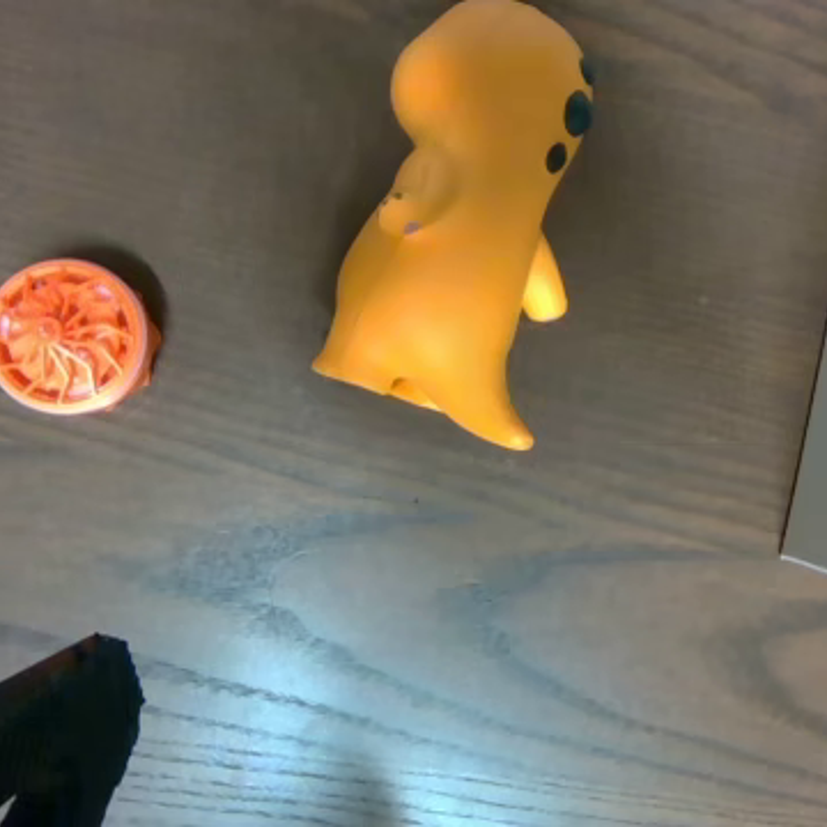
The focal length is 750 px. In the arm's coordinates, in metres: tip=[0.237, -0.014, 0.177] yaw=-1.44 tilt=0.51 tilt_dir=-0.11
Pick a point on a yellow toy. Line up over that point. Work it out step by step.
Yellow toy: at (451, 260)
Going straight down, the gripper lands at: (410, 522)
Offset right in the image ≈ 0.008 m
Offset up in the image ≈ 0.084 m
Image right, in the arm's axes = (cos(yaw), sin(yaw)) = (cos(-1.44), sin(-1.44)) = (0.130, -0.991)
Image up, in the arm's axes = (-sin(yaw), cos(yaw)) = (0.991, 0.130)
Move = offset right * image right + offset up * image up = 0.008 * (0.130, -0.991) + 0.084 * (0.991, 0.130) = (0.084, 0.003) m
New position = tip + move = (0.237, -0.014) + (0.084, 0.003) = (0.321, -0.011) m
Length of the move = sqrt(0.084^2 + 0.003^2) = 0.084 m
Already lined up (within 0.02 m)? 0.084 >= 0.02, so no
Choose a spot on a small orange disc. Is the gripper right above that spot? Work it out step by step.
Small orange disc: at (72, 341)
Going straight down, the gripper lands at: (410, 522)
Offset right in the image ≈ -0.114 m
Offset up in the image ≈ 0.062 m
Image right, in the arm's axes = (cos(yaw), sin(yaw)) = (cos(-1.44), sin(-1.44)) = (0.130, -0.991)
Image up, in the arm's axes = (-sin(yaw), cos(yaw)) = (0.991, 0.130)
Move = offset right * image right + offset up * image up = -0.114 * (0.130, -0.991) + 0.062 * (0.991, 0.130) = (0.047, 0.121) m
New position = tip + move = (0.237, -0.014) + (0.047, 0.121) = (0.284, 0.107) m
Length of the move = sqrt(0.047^2 + 0.121^2) = 0.130 m
Lined up (within 0.02 m)? 0.130 >= 0.02, so no
